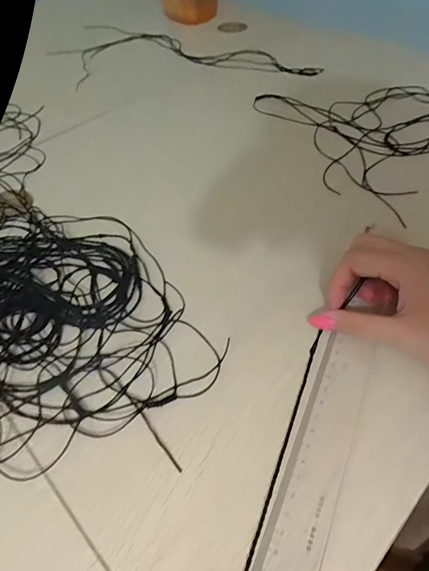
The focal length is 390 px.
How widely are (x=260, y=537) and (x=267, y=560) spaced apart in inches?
0.41

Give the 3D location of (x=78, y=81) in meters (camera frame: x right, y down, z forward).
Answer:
(-0.205, -0.306, 0.589)

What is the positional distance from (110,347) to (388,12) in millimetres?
687

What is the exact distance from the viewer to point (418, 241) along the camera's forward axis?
1.772ft

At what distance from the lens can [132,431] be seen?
0.814 ft

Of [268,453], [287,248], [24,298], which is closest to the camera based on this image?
[268,453]

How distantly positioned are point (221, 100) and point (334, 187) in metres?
0.240

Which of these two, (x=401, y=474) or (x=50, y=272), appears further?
(x=50, y=272)

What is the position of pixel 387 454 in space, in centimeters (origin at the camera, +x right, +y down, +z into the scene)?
(10.3, 10.1, 23.4)

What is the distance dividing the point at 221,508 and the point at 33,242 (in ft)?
0.905

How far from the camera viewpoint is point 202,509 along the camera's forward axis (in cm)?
22.3

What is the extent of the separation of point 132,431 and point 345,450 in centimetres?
13.2

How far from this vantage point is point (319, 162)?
42.6 cm

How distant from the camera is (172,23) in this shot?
0.721m

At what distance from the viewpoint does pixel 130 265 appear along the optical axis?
13.23 inches

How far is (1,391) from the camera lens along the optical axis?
0.271 meters

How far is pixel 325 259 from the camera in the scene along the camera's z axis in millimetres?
339

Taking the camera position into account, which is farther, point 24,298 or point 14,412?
point 24,298

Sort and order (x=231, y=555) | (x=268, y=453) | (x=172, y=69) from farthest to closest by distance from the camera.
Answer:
(x=172, y=69)
(x=268, y=453)
(x=231, y=555)

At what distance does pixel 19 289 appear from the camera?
326 millimetres

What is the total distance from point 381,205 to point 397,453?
230 millimetres

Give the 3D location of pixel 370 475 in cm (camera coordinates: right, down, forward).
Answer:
(9.0, 11.1, 22.8)

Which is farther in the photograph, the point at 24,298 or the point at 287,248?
the point at 287,248
